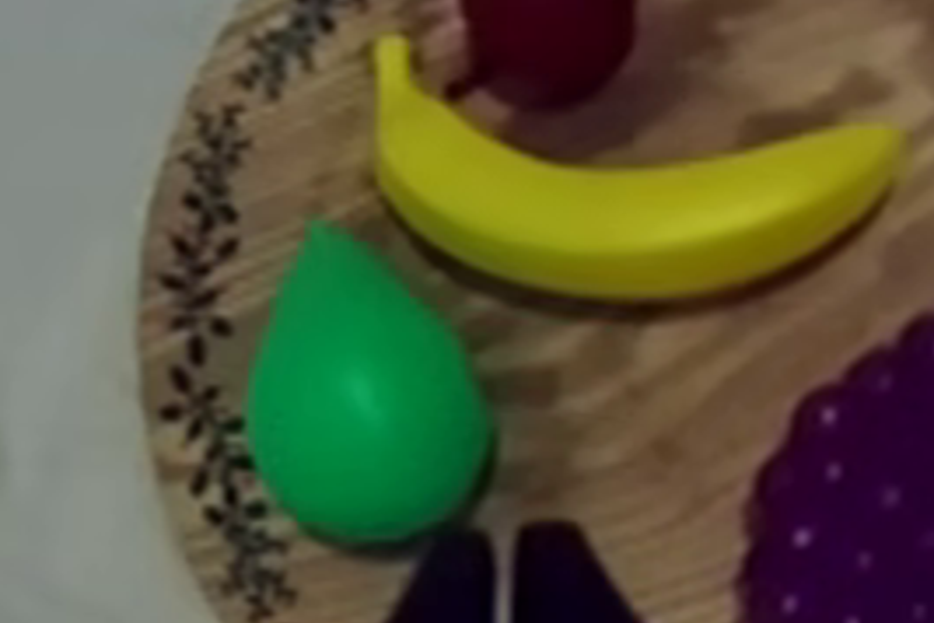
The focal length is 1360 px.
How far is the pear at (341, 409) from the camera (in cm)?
35.6
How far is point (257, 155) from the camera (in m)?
0.420
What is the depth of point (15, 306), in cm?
44.7
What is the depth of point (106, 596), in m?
0.416
